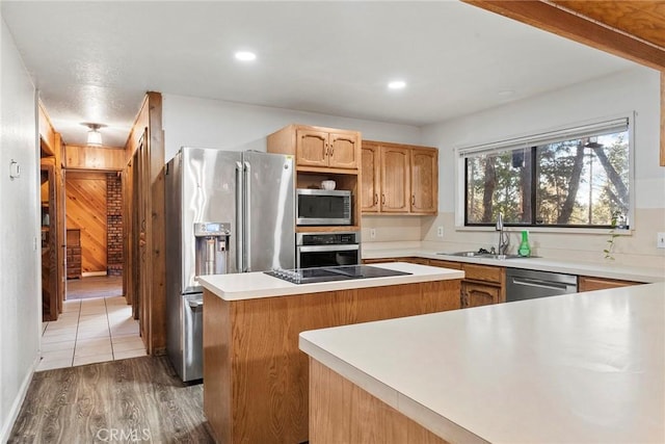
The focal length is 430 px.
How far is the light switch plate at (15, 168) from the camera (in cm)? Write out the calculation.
Opposite edges: (14, 159), (14, 179)
Real size: about 12.1 cm
Size in the image = 179 - 159 = 20 px
Distance from the camera = focal length * real size / size in the image = 430 * 12.1 / 20 = 260.1 cm
